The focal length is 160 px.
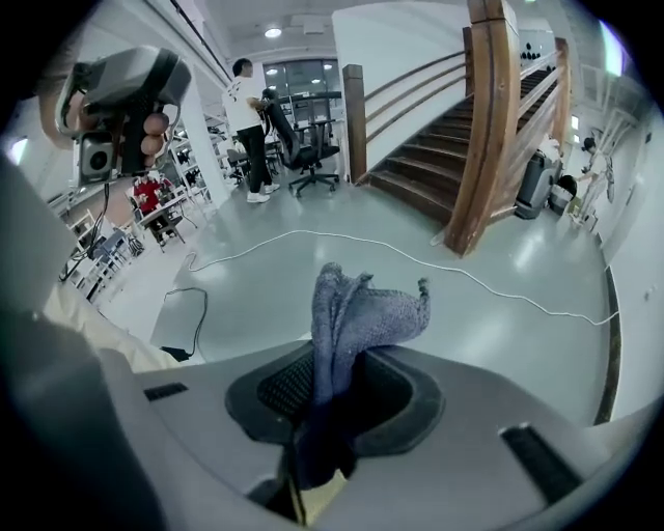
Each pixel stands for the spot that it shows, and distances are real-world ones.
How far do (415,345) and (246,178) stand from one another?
164.47 inches

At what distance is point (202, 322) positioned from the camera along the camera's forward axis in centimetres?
63.3

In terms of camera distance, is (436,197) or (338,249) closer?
(338,249)

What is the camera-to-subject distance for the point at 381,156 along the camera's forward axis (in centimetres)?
157.7

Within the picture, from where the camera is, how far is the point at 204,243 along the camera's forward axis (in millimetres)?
1209

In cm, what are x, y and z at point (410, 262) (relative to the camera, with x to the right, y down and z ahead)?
(38.4, -1.1, 77.0)

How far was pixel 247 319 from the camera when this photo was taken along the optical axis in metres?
0.631

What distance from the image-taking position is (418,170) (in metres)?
1.213

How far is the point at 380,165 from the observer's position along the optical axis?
1.589 metres

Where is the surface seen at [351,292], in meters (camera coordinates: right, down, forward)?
(0.010, 0.018, 0.099)

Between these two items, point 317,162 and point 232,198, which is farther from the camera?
point 232,198

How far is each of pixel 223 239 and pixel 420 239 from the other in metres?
1.539

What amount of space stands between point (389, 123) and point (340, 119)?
54.8cm

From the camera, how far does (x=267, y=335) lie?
57.5 cm

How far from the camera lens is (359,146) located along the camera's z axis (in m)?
1.456

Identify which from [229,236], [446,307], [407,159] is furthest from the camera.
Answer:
[407,159]

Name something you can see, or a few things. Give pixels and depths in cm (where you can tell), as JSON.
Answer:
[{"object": "standing person", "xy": [250, 113]}, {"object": "wooden staircase", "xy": [458, 156], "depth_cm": 95.1}, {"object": "cloth", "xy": [357, 310], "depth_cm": 9.5}]

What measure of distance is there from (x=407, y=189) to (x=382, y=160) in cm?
70.2
